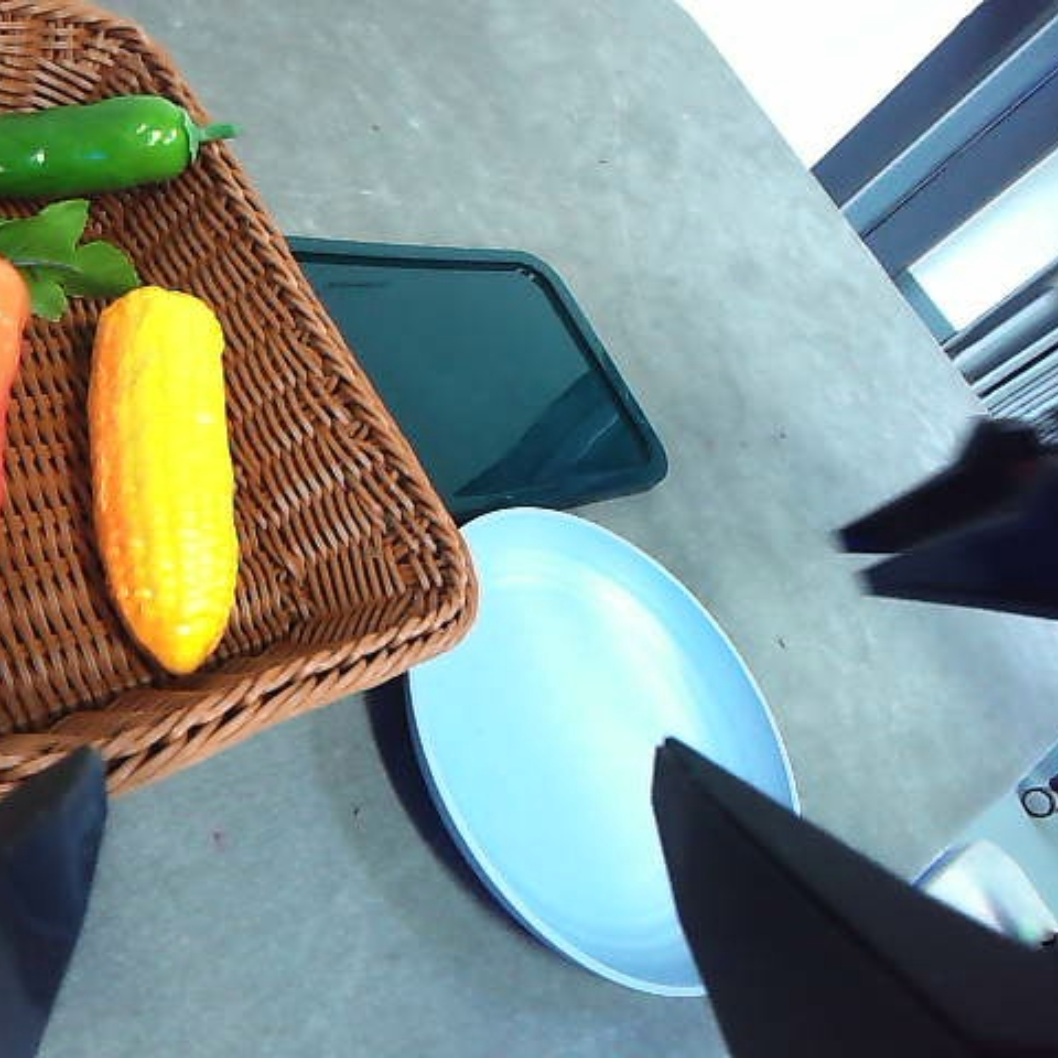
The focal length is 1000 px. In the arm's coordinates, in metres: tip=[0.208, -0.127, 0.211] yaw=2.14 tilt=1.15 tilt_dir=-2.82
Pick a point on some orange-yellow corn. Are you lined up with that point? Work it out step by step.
Orange-yellow corn: pixel (162, 472)
Spot straight below the gripper: below the image
Error right in the image ~ -0.010 m
Error up in the image ~ 0.159 m
Image right, in the arm's axes = (cos(yaw), sin(yaw)) = (cos(2.14), sin(2.14)) = (-0.539, 0.842)
Image up, in the arm's axes = (-sin(yaw), cos(yaw)) = (-0.842, -0.539)
Move = error right * image right + error up * image up = -0.010 * (-0.539, 0.842) + 0.159 * (-0.842, -0.539) = (-0.128, -0.094) m
New position = tip + move = (0.208, -0.127) + (-0.128, -0.094) = (0.080, -0.221) m
Length of the move = sqrt((-0.128)**2 + (-0.094)**2) = 0.159 m
Lined up (within 0.02 m)? 0.159 >= 0.02, so no
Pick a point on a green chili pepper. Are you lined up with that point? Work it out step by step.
Green chili pepper: pixel (124, 142)
Spot straight below the gripper: below the image
Error right in the image ~ -0.051 m
Error up in the image ~ 0.297 m
Image right, in the arm's axes = (cos(yaw), sin(yaw)) = (cos(2.14), sin(2.14)) = (-0.539, 0.842)
Image up, in the arm's axes = (-sin(yaw), cos(yaw)) = (-0.842, -0.539)
Move = error right * image right + error up * image up = -0.051 * (-0.539, 0.842) + 0.297 * (-0.842, -0.539) = (-0.223, -0.203) m
New position = tip + move = (0.208, -0.127) + (-0.223, -0.203) = (-0.015, -0.330) m
Length of the move = sqrt((-0.223)**2 + (-0.203)**2) = 0.302 m
Lined up (within 0.02 m)? 0.302 >= 0.02, so no
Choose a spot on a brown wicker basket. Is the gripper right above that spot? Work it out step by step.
Brown wicker basket: pixel (358, 589)
Spot straight below the gripper: below the image
Error right in the image ~ 0.072 m
Error up in the image ~ 0.162 m
Image right, in the arm's axes = (cos(yaw), sin(yaw)) = (cos(2.14), sin(2.14)) = (-0.539, 0.842)
Image up, in the arm's axes = (-sin(yaw), cos(yaw)) = (-0.842, -0.539)
Move = error right * image right + error up * image up = 0.072 * (-0.539, 0.842) + 0.162 * (-0.842, -0.539) = (-0.175, -0.027) m
New position = tip + move = (0.208, -0.127) + (-0.175, -0.027) = (0.033, -0.154) m
Length of the move = sqrt((-0.175)**2 + (-0.027)**2) = 0.177 m
Lined up (within 0.02 m)? 0.177 >= 0.02, so no
